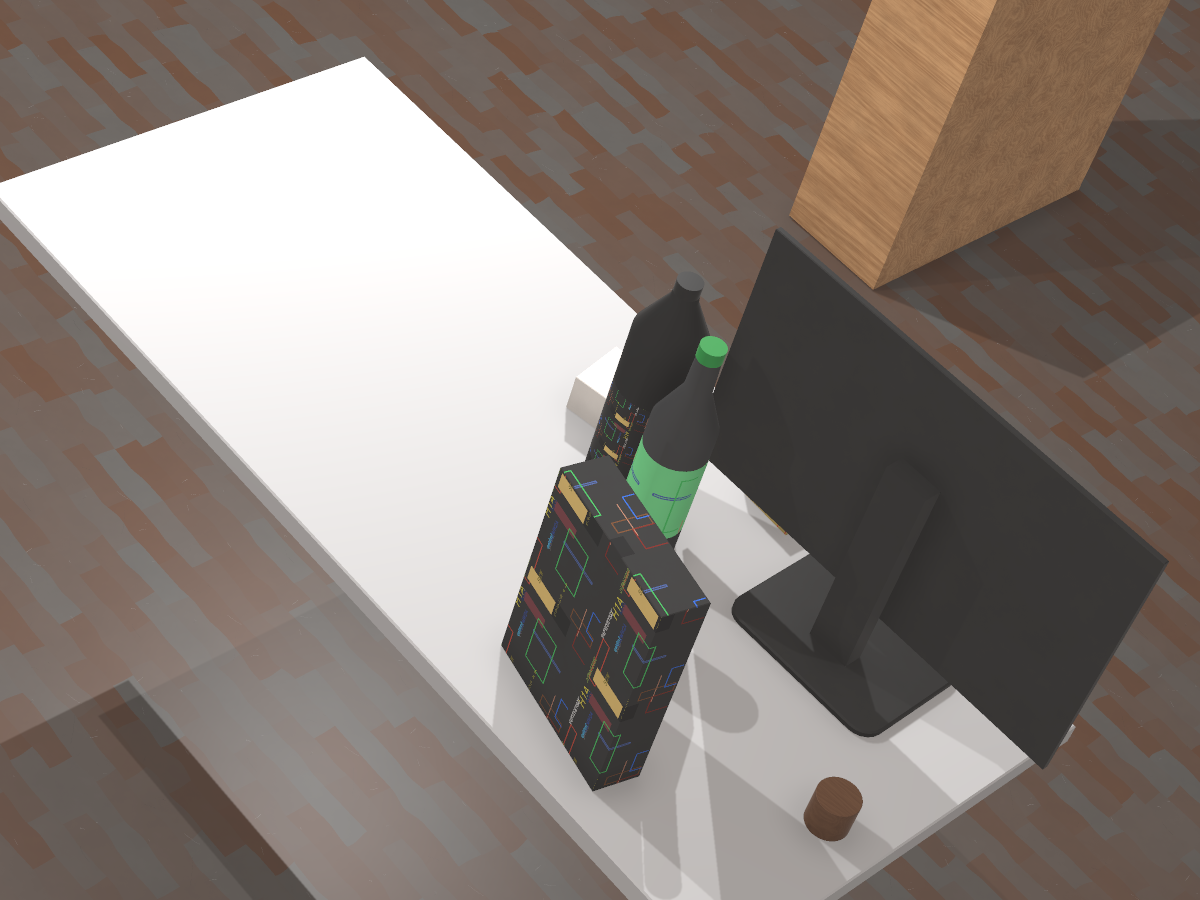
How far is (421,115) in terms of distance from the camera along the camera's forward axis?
3.333 m

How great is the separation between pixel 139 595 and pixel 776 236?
1.356 m

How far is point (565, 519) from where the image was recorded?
2577 mm

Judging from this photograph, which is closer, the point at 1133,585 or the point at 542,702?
the point at 1133,585

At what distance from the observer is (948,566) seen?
2.702m

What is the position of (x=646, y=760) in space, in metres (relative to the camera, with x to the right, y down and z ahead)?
(0.048, 0.320, 2.697)

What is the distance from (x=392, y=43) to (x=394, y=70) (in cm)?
7.7

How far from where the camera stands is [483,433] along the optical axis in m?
2.967

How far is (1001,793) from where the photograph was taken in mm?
3813

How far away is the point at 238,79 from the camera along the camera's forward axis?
4517mm

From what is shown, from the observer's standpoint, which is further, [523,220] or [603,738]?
[523,220]

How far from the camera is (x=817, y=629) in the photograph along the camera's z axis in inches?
112.15

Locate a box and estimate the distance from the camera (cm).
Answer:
(603,622), 255.6 cm

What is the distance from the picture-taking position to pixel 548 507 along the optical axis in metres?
2.602

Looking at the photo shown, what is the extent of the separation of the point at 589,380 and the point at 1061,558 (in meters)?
0.650

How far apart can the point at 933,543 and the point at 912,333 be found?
5.936 feet

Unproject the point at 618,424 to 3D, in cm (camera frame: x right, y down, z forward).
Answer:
(2.0, -2.8, 285.9)

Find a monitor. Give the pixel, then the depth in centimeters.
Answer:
(912, 523), 267.7 centimeters

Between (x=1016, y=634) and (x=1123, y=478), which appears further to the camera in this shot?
(x=1123, y=478)
